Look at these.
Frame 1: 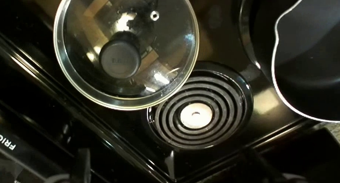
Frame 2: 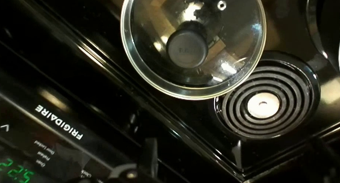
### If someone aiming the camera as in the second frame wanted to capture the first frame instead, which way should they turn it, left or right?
right

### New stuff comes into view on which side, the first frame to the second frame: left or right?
left

